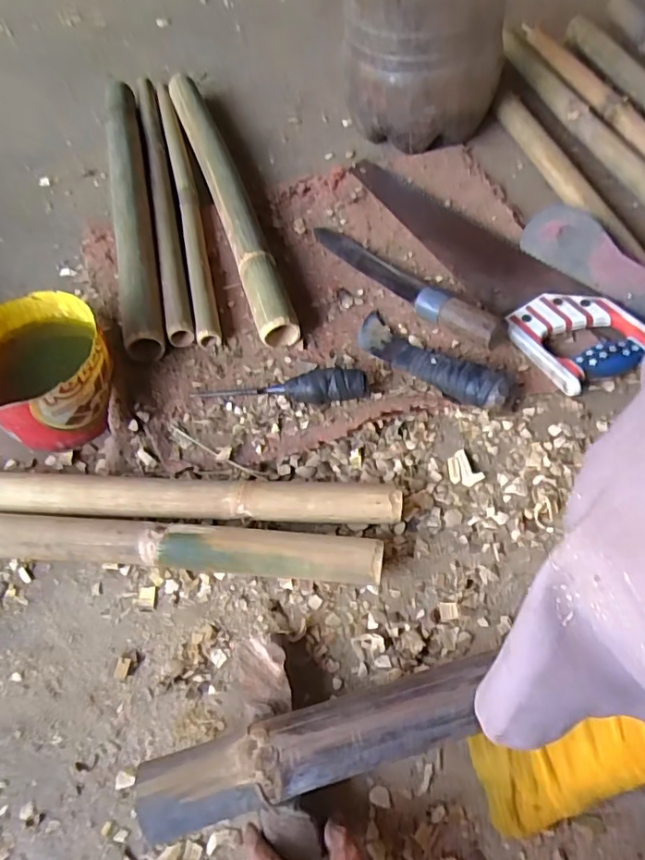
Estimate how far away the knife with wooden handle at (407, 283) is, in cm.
72.1
